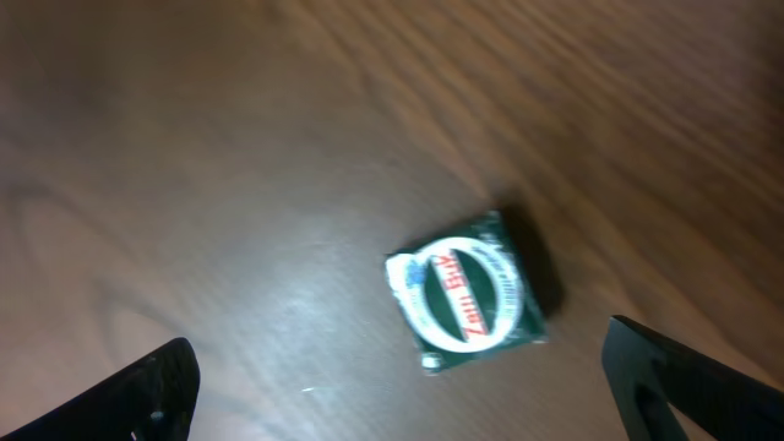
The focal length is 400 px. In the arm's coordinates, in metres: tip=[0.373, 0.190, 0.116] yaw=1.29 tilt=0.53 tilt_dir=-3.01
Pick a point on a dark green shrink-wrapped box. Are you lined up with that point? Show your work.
Dark green shrink-wrapped box: pixel (456, 276)
Spot straight below the gripper: (437, 300)
Offset right in the image ≈ 0.009 m
Offset up in the image ≈ 0.013 m
Image right, in the arm's axes = (cos(yaw), sin(yaw)) = (cos(1.29), sin(1.29)) = (0.277, 0.961)
Image up, in the arm's axes = (-sin(yaw), cos(yaw)) = (-0.961, 0.277)
Move = offset right × image right + offset up × image up = 0.009 × (0.277, 0.961) + 0.013 × (-0.961, 0.277) = (-0.010, 0.012) m
Target = tip + move = (0.373, 0.190) + (-0.010, 0.012) = (0.363, 0.202) m
Length of the move = √((-0.010)² + 0.012²) = 0.016 m
Lined up (within 0.02 m)? 0.016 < 0.02, so yes
